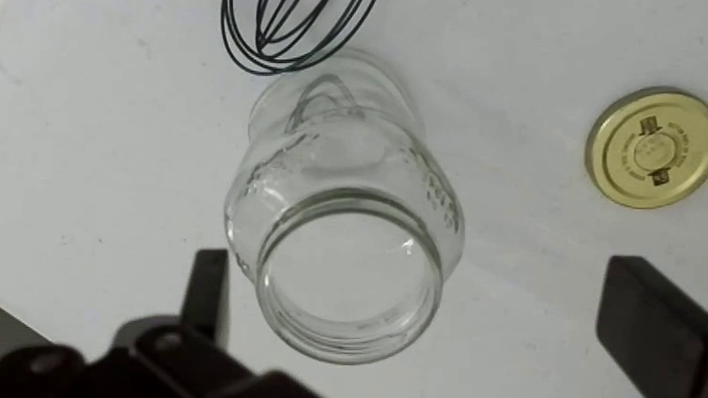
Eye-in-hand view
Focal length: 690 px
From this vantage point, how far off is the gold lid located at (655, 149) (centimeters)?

around 37.2cm

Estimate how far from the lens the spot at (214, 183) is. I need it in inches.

around 15.2in

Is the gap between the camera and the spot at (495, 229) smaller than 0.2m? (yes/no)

no

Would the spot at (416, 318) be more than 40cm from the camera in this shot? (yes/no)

no

